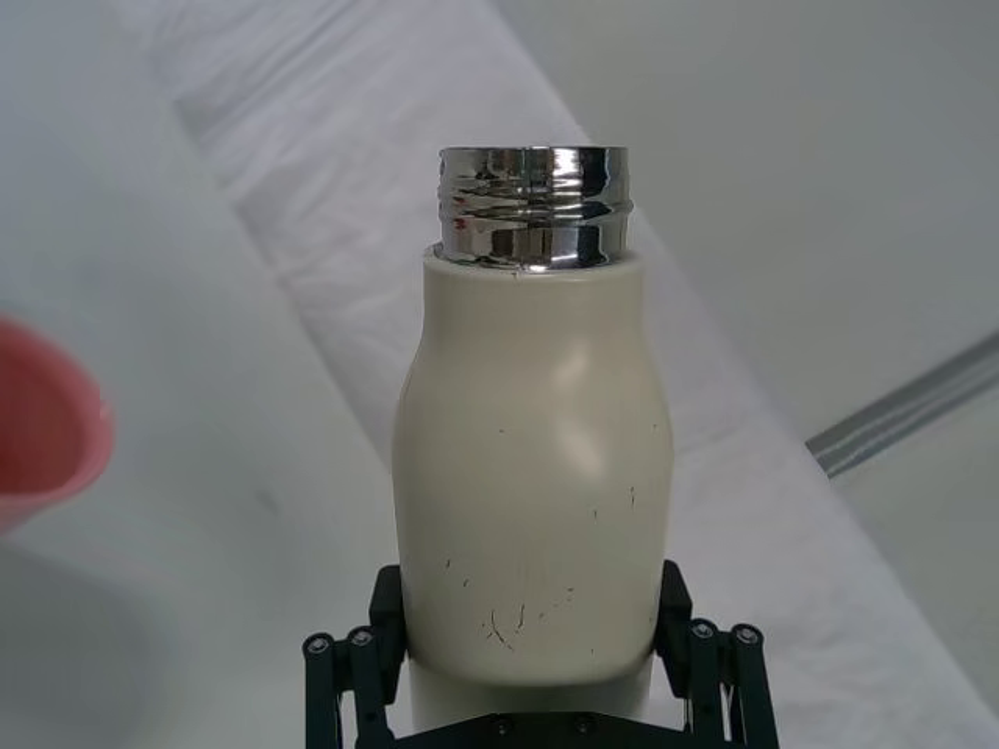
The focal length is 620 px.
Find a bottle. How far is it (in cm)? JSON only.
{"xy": [533, 448], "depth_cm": 12.5}
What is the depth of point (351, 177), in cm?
60.6
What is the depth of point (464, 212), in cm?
12.3
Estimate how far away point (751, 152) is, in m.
0.726
